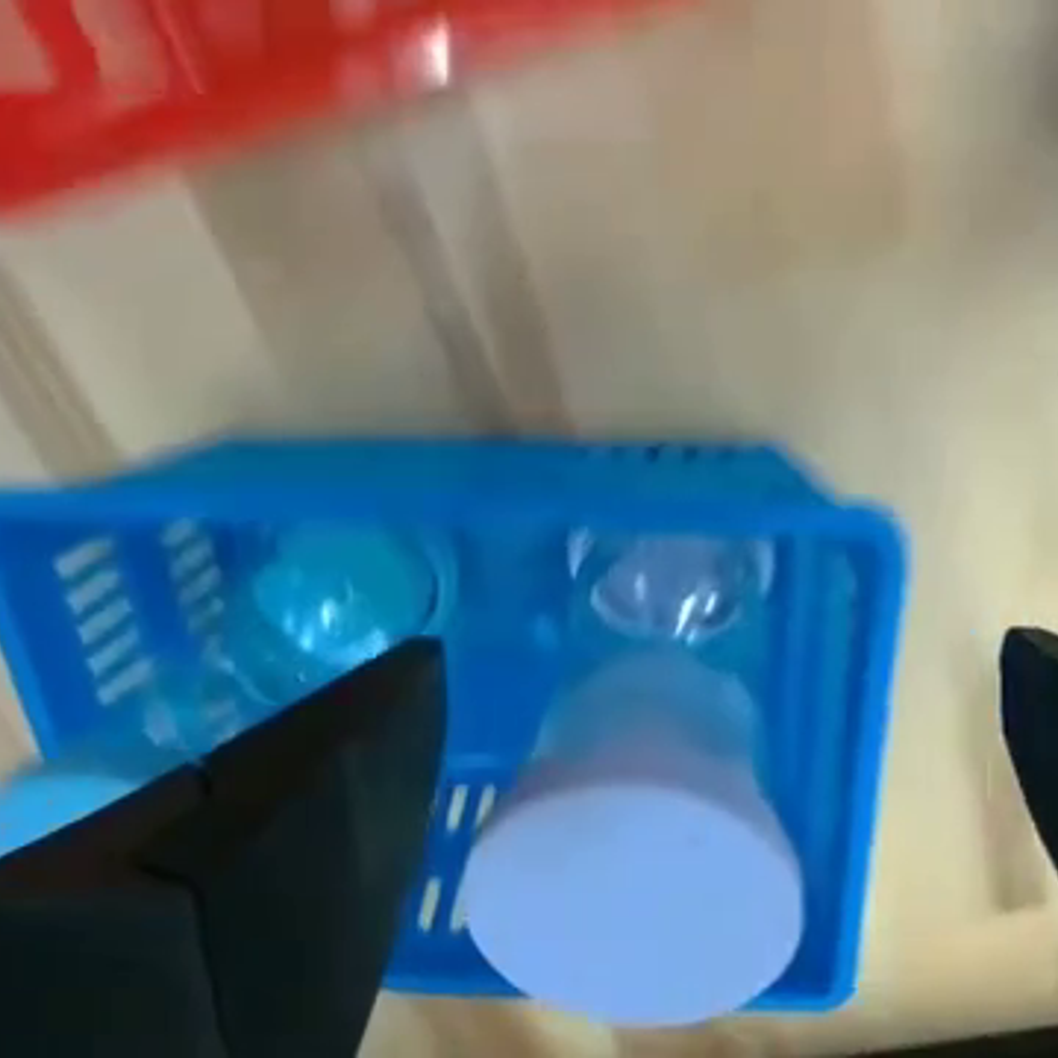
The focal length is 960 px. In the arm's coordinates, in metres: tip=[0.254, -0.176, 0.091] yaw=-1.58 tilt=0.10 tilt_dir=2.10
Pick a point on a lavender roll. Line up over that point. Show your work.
Lavender roll: at (621, 865)
Where the gripper would land: (744, 506)
Offset right in the image ≈ -0.015 m
Offset up in the image ≈ -0.031 m
Image right, in the arm's axes = (cos(yaw), sin(yaw)) = (cos(-1.58), sin(-1.58)) = (-0.009, -1.000)
Image up, in the arm's axes = (-sin(yaw), cos(yaw)) = (1.000, -0.009)
Move = offset right * image right + offset up * image up = -0.015 * (-0.009, -1.000) + (-0.031) * (1.000, -0.009) = (-0.031, 0.015) m
New position = tip + move = (0.254, -0.176) + (-0.031, 0.015) = (0.223, -0.161) m
Length of the move = sqrt((-0.031)^2 + 0.015^2) = 0.034 m
Lined up to begin with (within 0.02 m)? 0.034 >= 0.02, so no
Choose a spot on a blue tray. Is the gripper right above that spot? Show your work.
Blue tray: at (160, 504)
Where the gripper would land: (744, 506)
Offset right in the image ≈ -0.093 m
Offset up in the image ≈ 0.002 m
Image right, in the arm's axes = (cos(yaw), sin(yaw)) = (cos(-1.58), sin(-1.58)) = (-0.009, -1.000)
Image up, in the arm's axes = (-sin(yaw), cos(yaw)) = (1.000, -0.009)
Move = offset right * image right + offset up * image up = -0.093 * (-0.009, -1.000) + 0.002 * (1.000, -0.009) = (0.003, 0.093) m
New position = tip + move = (0.254, -0.176) + (0.003, 0.093) = (0.257, -0.083) m
Length of the move = sqrt(0.003^2 + 0.093^2) = 0.093 m
Lined up (within 0.02 m)? 0.093 >= 0.02, so no
